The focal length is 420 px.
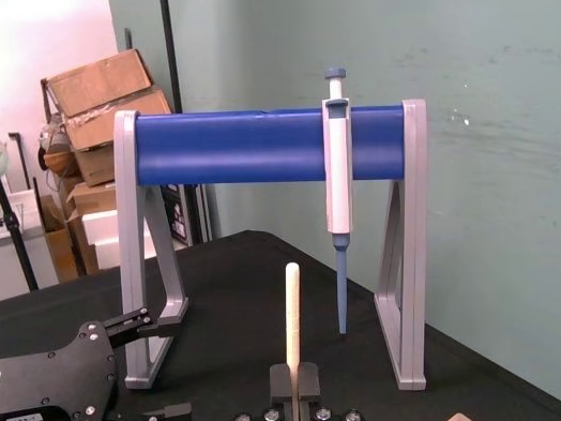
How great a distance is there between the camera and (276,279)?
640 millimetres

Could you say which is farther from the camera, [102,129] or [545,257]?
[102,129]

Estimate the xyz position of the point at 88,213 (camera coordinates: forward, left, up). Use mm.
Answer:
(1591, 737, -13)

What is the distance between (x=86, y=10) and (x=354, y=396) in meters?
2.424

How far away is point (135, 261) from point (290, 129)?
19.9cm

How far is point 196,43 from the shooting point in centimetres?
148.3

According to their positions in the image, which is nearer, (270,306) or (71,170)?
(270,306)

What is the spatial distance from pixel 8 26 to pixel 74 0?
347 millimetres

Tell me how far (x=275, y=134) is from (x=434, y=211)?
51.2cm

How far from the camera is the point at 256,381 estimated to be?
436 mm

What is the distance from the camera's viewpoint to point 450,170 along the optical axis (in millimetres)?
762

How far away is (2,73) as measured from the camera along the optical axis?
2.057 m

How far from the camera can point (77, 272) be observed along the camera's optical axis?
198.3cm

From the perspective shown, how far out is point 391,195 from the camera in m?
0.457

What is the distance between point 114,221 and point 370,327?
129.4 cm

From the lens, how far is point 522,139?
644 millimetres

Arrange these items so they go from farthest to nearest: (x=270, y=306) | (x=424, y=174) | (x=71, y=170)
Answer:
(x=71, y=170) → (x=270, y=306) → (x=424, y=174)

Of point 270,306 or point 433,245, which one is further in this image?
point 433,245

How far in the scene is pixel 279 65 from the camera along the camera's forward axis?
1.105 m

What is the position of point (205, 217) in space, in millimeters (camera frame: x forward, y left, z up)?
(1725, 311, -32)

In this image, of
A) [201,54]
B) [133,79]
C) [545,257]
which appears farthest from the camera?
[133,79]

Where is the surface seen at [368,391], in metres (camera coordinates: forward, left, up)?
(0.419, -0.088, -0.182)

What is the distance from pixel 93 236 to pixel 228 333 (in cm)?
121.6
